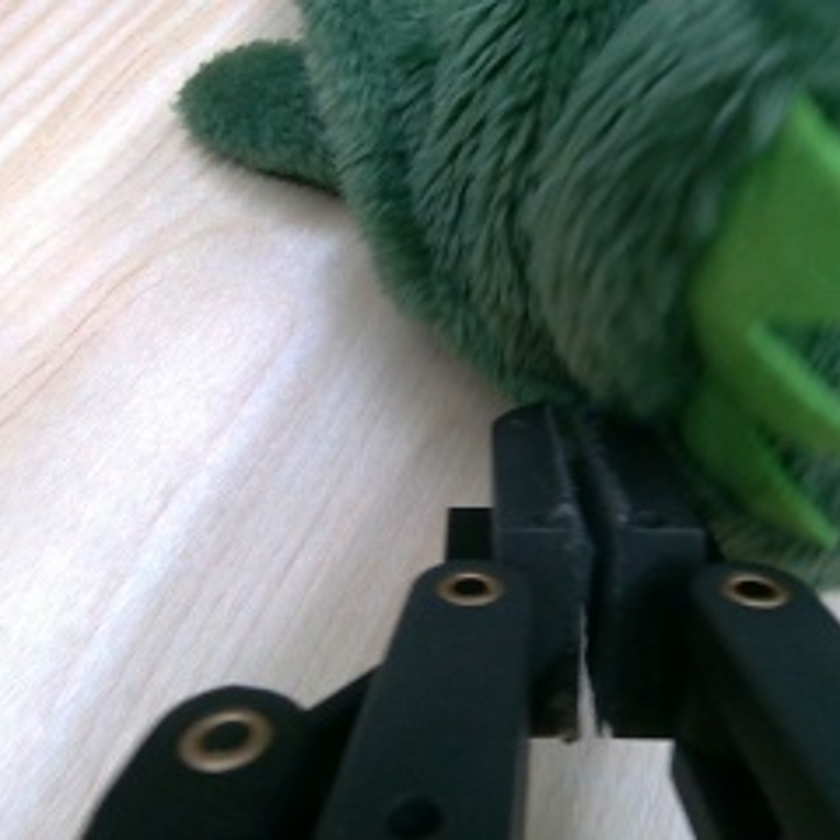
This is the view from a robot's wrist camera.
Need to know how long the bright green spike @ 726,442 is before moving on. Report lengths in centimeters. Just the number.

2.2

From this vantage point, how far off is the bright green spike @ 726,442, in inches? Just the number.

3.2

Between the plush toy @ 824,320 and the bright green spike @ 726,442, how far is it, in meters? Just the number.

0.016

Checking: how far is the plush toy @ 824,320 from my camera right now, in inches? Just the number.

3.1

